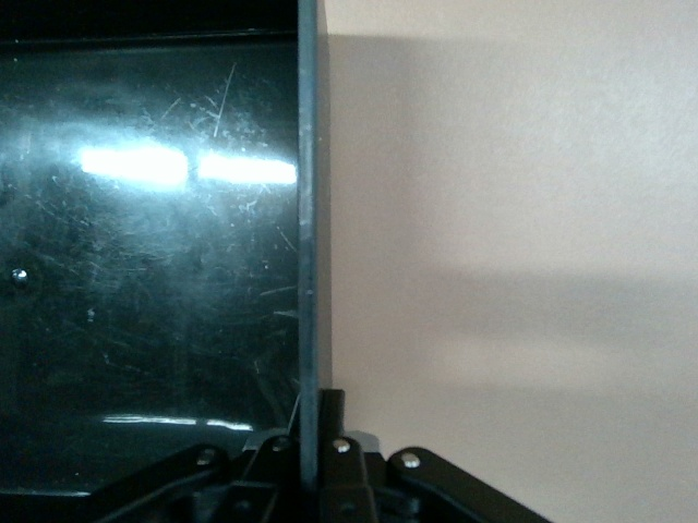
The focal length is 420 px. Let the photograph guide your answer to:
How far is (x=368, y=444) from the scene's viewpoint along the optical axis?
0.210 metres

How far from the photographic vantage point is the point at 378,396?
20.7cm

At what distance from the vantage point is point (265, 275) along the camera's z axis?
204 millimetres

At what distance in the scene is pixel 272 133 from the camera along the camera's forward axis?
0.195 metres

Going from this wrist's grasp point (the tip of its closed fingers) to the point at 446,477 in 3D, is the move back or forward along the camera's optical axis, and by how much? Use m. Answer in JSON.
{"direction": "back", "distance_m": 0.061}

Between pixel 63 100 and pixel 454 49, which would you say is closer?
pixel 454 49

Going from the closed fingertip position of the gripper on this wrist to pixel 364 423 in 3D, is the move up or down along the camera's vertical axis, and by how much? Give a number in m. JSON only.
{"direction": "down", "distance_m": 0.020}

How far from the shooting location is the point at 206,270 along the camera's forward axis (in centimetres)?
20.6

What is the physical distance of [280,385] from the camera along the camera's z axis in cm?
20.8

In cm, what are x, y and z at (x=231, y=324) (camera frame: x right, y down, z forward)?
(-5.9, 3.0, 20.8)

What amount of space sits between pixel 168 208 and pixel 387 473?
15.9 cm

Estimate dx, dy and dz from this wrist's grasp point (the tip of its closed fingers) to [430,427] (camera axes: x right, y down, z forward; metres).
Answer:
(0.050, 0.022, 0.044)

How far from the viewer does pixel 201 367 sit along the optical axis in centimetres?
21.1

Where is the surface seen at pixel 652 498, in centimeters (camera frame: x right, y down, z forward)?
(14.8, 11.6, 20.6)

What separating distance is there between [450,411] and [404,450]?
0.329 feet

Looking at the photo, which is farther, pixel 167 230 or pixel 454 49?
pixel 167 230

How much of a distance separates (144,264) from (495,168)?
0.174 meters

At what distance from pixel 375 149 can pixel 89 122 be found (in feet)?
0.456

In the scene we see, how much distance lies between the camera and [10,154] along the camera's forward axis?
207 millimetres

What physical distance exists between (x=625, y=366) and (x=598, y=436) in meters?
0.037

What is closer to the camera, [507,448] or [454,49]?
[454,49]

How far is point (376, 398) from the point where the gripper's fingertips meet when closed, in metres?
0.050

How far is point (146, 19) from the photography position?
18.2 centimetres

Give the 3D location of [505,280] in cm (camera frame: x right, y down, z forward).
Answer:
(7.1, 0.8, 19.5)

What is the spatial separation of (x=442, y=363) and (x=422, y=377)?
12mm
